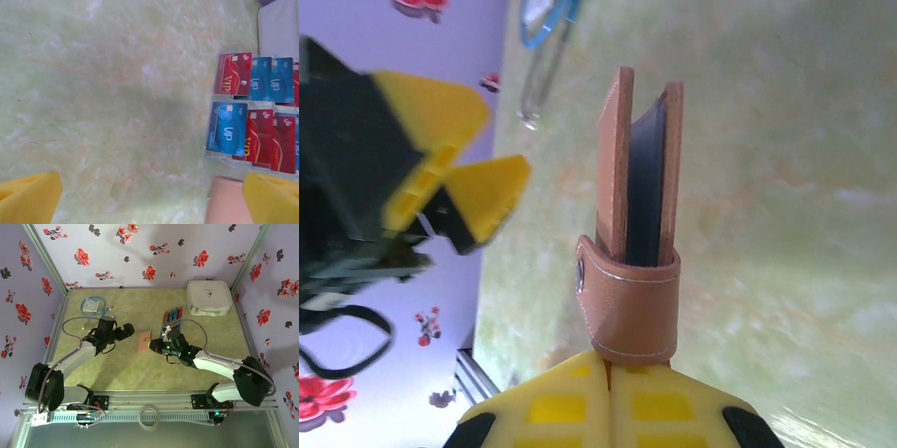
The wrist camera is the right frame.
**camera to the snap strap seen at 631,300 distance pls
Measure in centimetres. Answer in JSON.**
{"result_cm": 7.9}

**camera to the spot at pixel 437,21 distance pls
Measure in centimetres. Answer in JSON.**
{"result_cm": 63.2}

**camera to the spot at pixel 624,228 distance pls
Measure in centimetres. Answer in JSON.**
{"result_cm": 9.1}

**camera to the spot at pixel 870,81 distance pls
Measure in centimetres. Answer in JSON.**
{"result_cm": 16.6}

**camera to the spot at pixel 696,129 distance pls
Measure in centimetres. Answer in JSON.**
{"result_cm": 25.1}

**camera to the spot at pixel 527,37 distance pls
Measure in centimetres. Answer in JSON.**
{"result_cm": 51.4}

